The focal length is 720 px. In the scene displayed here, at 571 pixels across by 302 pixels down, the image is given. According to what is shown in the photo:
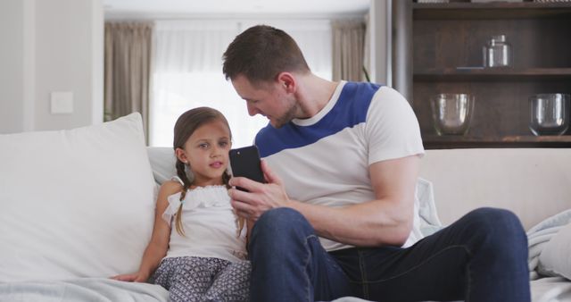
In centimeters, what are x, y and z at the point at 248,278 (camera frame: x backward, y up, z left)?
(-153, -27, 8)

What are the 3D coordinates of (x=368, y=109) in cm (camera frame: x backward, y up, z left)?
(-160, 9, -19)

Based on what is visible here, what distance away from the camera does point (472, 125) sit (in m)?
3.32

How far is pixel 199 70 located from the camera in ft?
28.7

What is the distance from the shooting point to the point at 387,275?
1.47 m

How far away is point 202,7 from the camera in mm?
8297

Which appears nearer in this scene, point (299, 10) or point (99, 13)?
point (99, 13)

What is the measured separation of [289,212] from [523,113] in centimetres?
234

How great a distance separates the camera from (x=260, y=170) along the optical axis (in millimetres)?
1484

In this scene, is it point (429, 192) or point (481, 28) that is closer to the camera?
point (429, 192)

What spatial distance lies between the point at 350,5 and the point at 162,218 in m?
6.63

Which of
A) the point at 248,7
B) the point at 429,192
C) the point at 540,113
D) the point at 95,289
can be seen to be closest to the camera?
the point at 95,289

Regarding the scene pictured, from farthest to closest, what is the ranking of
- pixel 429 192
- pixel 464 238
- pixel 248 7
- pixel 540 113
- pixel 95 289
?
pixel 248 7, pixel 540 113, pixel 429 192, pixel 95 289, pixel 464 238

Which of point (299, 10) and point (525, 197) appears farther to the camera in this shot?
point (299, 10)

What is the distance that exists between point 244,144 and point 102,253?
22.6 ft

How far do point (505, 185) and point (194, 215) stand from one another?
3.03 ft

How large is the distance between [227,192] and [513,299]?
842 mm

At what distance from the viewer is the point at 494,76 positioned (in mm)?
3191

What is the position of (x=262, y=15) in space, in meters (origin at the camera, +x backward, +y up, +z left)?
(-8.52, 1.61, 0.27)

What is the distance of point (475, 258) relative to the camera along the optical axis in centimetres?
125

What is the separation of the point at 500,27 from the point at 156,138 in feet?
19.5

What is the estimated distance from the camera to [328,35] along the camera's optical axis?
870 cm

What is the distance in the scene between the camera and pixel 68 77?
10.9ft
